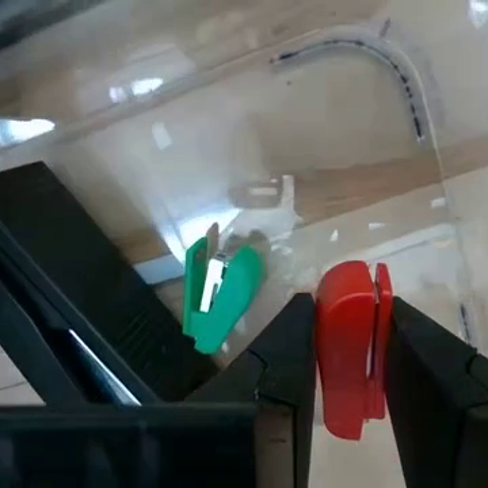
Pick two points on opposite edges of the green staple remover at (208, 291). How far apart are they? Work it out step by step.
Real span ~ 3.7 cm
Edge pixels: (183, 331), (238, 246)
Span in pixels = sqrt((238 - 183)**2 + (331 - 246)**2) = 101 px
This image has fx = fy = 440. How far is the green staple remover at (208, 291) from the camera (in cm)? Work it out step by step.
Depth = focal length * real span / span in pixels = 440 * 3.7 / 101 = 16.1 cm
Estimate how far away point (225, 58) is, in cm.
14.3
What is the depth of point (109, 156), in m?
0.160
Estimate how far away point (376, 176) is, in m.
0.151
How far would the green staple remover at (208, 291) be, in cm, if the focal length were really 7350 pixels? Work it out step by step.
Depth = focal length * real span / span in pixels = 7350 * 3.7 / 101 = 269.3 cm
